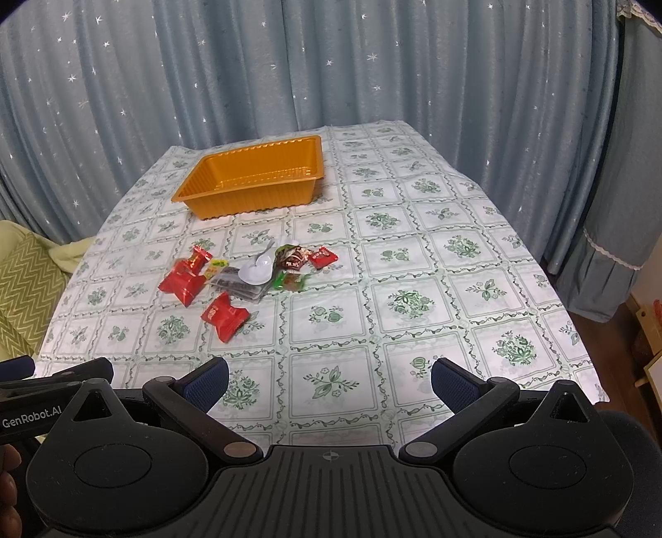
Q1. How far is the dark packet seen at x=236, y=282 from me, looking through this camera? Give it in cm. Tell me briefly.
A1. 38.9 cm or so.

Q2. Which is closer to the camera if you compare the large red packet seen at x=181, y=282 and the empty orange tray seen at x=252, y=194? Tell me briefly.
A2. It's the large red packet.

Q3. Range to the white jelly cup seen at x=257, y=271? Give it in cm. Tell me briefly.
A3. Close to 39.1 cm.

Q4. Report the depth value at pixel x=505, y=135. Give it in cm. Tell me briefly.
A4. Roughly 91.0 cm from the viewpoint.

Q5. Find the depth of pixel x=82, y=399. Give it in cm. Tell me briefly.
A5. Pixel x=82, y=399 sits about 6.1 cm away.

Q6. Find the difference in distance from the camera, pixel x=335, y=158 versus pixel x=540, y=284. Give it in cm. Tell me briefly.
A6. Roughly 32.2 cm farther from the camera.

